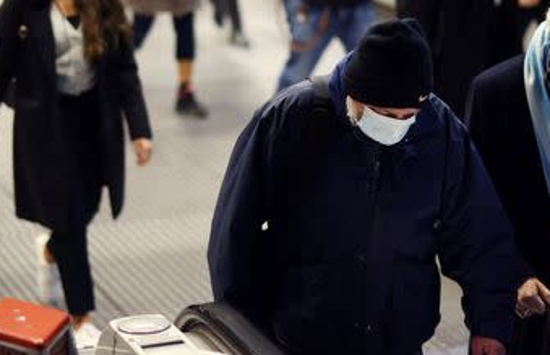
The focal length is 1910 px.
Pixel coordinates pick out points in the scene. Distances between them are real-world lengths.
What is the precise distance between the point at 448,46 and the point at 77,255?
1648 mm

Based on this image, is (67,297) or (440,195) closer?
(440,195)

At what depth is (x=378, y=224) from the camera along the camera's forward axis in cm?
434

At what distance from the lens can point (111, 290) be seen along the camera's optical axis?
7979 mm

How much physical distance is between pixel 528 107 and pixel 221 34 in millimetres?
8923

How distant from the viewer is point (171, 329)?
3504 mm

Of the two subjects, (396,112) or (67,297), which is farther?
(67,297)

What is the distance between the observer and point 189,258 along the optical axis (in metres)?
8.42

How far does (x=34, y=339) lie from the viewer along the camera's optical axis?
3267mm

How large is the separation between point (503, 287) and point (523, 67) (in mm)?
624

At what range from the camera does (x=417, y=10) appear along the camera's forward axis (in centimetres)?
735

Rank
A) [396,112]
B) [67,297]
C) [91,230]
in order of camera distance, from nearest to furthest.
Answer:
[396,112] → [67,297] → [91,230]

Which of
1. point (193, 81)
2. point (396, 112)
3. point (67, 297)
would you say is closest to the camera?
point (396, 112)

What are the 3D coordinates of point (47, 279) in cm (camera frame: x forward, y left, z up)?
(761, 90, -40)

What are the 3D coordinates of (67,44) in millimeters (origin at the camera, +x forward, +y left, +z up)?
(6802, 736, 472)

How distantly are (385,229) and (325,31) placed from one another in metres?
5.66

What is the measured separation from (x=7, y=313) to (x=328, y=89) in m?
1.21

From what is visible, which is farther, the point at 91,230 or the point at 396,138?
the point at 91,230

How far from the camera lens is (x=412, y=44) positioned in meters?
4.13

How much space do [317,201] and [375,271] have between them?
21 centimetres

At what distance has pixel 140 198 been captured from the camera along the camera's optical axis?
944 cm

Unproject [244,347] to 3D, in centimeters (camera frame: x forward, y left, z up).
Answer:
(377, 6, -34)

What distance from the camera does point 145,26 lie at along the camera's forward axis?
37.3 feet
